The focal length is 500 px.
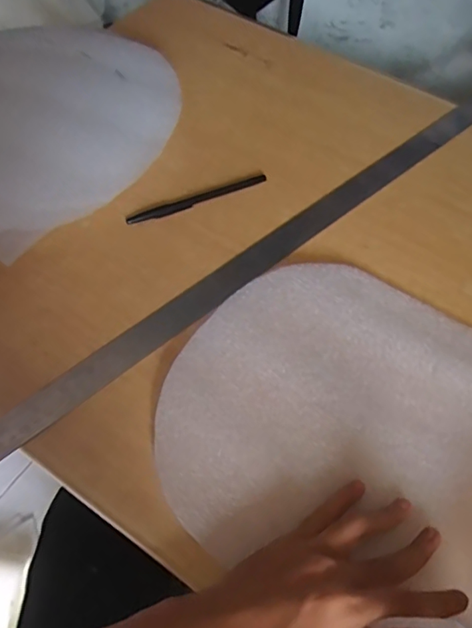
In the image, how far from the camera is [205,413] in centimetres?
37.1

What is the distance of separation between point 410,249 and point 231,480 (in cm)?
27.5

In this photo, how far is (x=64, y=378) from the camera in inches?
15.60

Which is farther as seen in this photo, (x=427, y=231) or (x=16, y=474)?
(x=16, y=474)

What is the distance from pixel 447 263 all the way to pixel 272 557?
0.308 m

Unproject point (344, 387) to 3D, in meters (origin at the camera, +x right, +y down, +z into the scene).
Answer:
(0.085, 0.058, 0.394)

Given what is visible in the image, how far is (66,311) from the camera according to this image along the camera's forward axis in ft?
1.437

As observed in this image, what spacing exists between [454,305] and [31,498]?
94.9 centimetres

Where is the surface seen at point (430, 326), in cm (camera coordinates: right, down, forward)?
(16.4, 1.1, 42.3)

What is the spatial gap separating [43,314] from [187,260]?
0.134 metres

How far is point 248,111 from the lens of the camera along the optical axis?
1.822 feet

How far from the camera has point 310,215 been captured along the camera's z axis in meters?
0.494

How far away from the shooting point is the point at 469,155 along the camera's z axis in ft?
1.788

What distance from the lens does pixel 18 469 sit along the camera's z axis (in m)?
1.068

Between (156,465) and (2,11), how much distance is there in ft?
3.576

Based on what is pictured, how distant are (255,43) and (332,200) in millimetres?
281

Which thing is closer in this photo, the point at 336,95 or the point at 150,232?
the point at 150,232

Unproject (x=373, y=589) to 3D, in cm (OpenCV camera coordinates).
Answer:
(7.8, 15.6, 28.5)

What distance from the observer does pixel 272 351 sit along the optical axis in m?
0.402

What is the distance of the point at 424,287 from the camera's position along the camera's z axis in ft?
1.474

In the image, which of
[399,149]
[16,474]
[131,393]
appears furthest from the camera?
[16,474]

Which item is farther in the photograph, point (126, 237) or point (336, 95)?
point (336, 95)

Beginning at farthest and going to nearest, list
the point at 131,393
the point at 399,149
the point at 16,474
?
the point at 16,474, the point at 399,149, the point at 131,393
